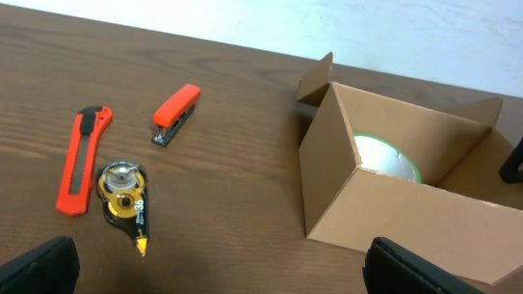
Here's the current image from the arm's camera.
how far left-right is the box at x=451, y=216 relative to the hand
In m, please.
It's 0.183 m to the right.
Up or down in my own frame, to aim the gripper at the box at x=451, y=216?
For pointing at the box at x=451, y=216, the required vertical shift in the tool frame is down.
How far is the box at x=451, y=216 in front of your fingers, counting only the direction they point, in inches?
Close to 4.8 in.
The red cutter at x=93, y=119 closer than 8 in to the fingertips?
No
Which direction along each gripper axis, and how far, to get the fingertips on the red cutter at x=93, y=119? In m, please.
Move 0.137 m to the left, 0.053 m down and 0.249 m forward.
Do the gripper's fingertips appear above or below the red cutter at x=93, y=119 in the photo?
In the photo, the gripper's fingertips are below the red cutter at x=93, y=119.
